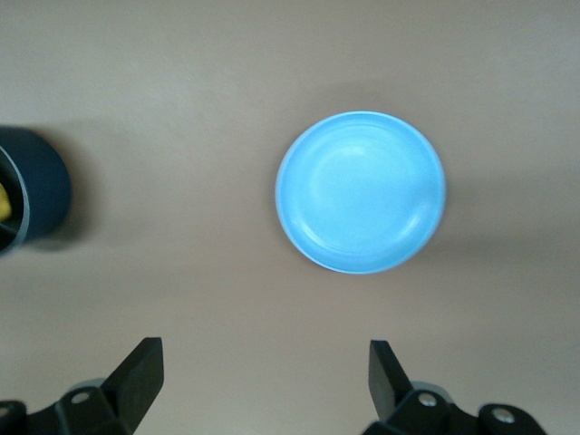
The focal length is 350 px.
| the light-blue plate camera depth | 439 mm |
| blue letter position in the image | blue letter not visible |
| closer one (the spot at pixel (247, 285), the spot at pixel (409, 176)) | the spot at pixel (409, 176) |
